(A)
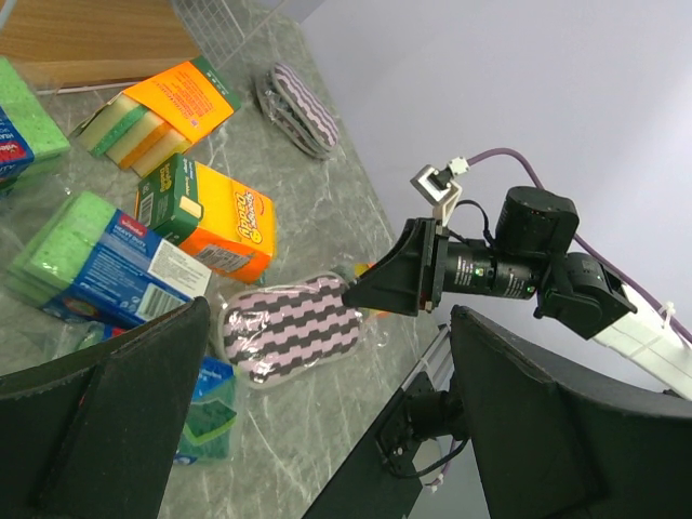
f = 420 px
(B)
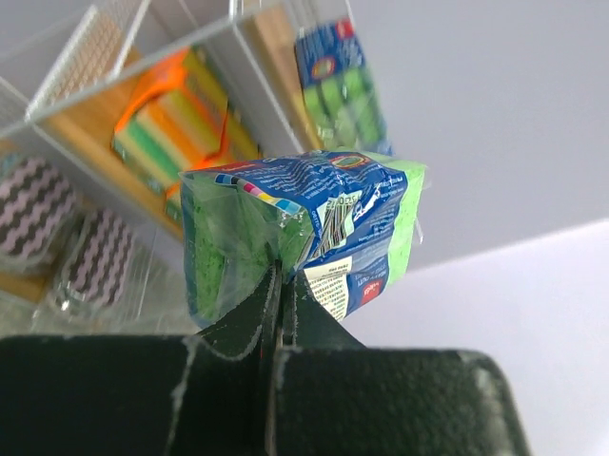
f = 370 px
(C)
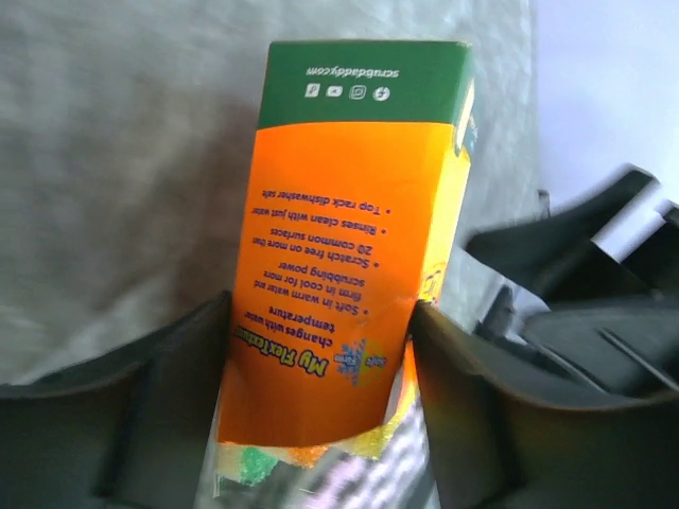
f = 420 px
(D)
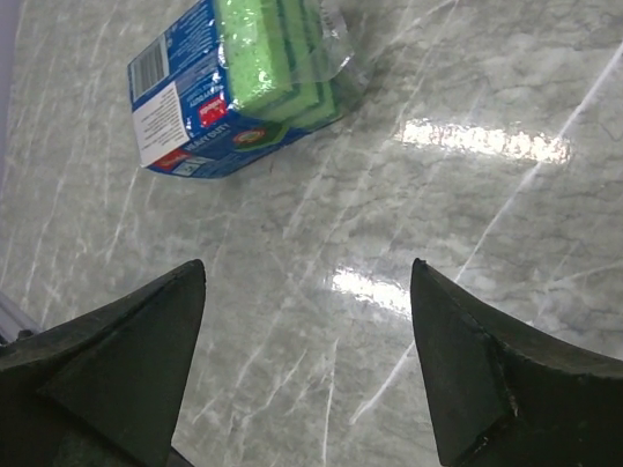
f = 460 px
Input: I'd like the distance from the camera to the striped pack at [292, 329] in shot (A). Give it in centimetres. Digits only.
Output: 41.9
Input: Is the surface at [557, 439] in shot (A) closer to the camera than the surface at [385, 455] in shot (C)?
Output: yes
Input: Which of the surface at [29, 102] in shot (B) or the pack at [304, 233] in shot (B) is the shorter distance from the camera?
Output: pack at [304, 233] in shot (B)
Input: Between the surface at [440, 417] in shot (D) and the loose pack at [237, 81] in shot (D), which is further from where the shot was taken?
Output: loose pack at [237, 81] in shot (D)
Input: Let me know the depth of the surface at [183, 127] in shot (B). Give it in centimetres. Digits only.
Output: 35.0
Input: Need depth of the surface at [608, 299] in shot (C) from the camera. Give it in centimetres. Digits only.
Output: 24.7
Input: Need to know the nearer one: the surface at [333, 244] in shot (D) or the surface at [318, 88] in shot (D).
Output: surface at [318, 88] in shot (D)
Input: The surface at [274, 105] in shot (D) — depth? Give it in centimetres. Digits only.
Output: 23.3
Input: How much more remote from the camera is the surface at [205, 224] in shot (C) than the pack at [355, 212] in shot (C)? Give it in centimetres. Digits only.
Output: 6.3
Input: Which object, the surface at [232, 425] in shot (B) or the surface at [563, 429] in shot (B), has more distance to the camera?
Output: surface at [563, 429] in shot (B)
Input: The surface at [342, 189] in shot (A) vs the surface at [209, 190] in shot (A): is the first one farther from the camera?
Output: yes
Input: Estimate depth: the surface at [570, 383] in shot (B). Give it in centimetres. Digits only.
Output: 61.4
